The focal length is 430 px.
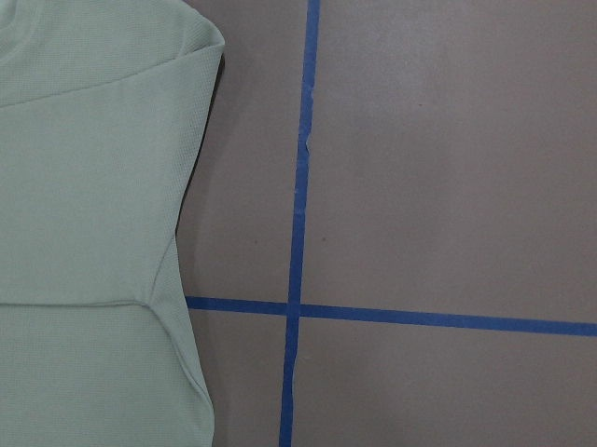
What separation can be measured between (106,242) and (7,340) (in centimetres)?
11.8

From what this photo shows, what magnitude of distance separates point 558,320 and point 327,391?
0.606 feet

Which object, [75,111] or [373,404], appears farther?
[75,111]

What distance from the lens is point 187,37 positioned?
13.76 inches

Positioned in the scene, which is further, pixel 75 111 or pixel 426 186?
pixel 75 111

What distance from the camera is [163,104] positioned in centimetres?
35.3

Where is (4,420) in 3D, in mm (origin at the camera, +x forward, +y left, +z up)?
(355, 245, -165)

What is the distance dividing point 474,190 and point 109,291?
0.302 metres

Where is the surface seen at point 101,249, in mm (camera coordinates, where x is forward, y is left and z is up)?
(353, 163, -22)

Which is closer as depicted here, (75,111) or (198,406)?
(198,406)

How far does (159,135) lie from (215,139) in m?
0.046

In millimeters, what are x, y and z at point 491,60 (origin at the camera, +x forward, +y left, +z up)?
(338, -150, 127)

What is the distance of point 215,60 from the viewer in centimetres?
33.8

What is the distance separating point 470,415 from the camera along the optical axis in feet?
1.084

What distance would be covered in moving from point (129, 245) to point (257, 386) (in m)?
0.154

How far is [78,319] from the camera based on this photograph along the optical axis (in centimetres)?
35.3

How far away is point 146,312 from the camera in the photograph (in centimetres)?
34.9

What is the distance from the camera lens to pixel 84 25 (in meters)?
0.365

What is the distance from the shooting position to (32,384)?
354mm

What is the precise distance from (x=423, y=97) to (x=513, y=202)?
10.8cm

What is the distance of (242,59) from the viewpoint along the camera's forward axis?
0.353m
